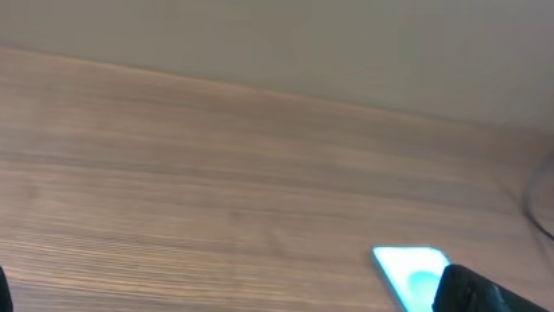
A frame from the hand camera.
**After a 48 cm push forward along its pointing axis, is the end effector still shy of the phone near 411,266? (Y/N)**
N.

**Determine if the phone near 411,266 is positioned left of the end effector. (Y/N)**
N.

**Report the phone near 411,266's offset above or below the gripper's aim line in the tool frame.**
Down: 18.6 cm.

